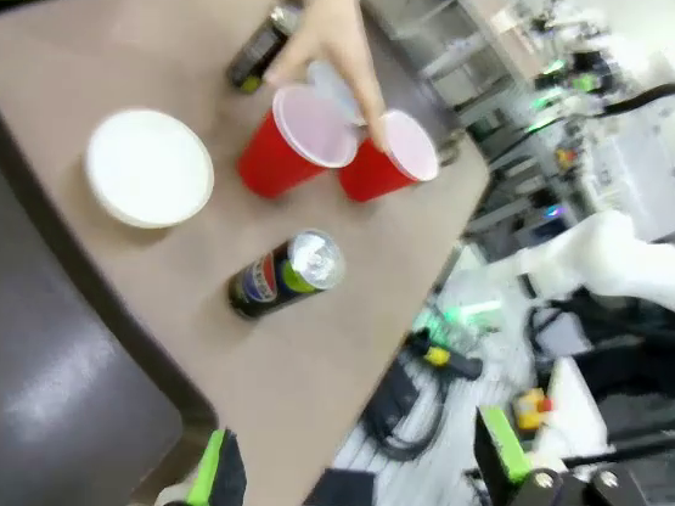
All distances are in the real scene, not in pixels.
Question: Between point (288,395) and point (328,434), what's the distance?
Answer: 6.4 centimeters

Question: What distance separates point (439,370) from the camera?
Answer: 80.9 centimeters

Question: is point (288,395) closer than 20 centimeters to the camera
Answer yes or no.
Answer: No

